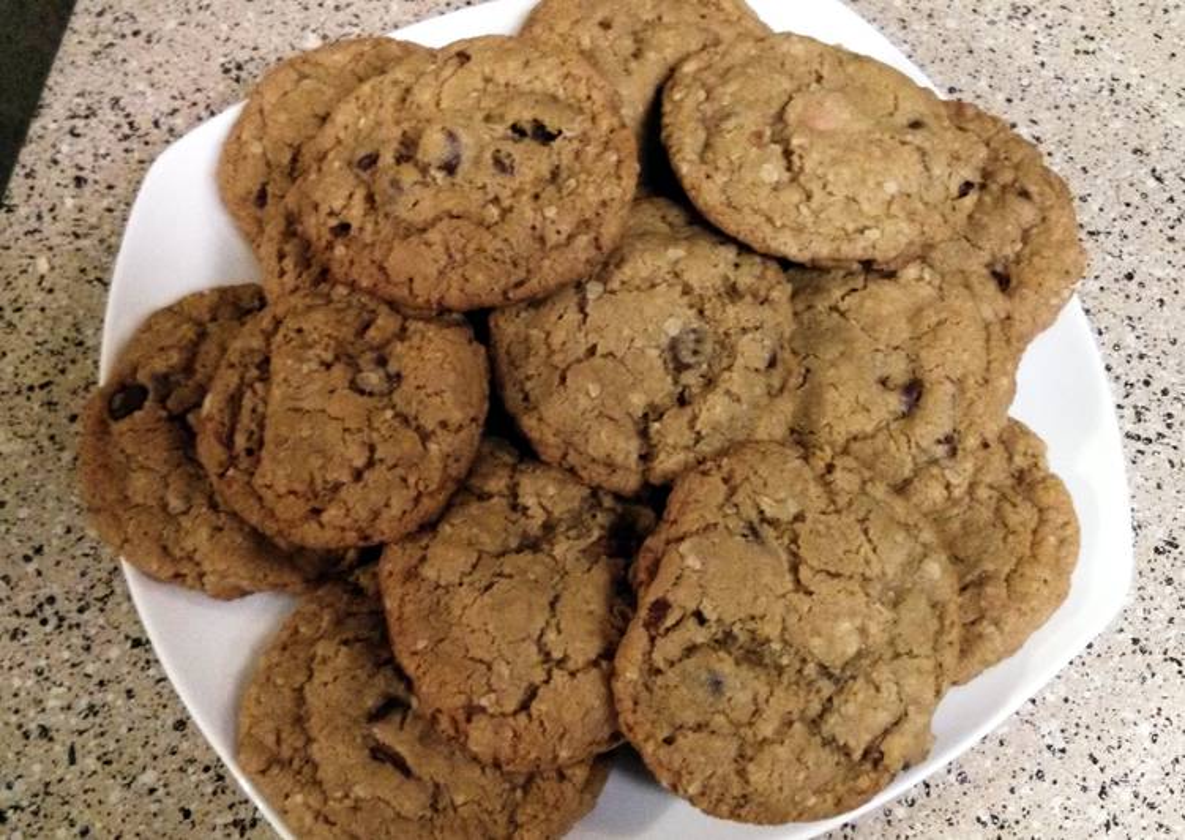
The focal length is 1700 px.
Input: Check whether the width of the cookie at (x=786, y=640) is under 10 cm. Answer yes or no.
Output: Yes
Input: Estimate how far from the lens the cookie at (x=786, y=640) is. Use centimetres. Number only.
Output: 35.6
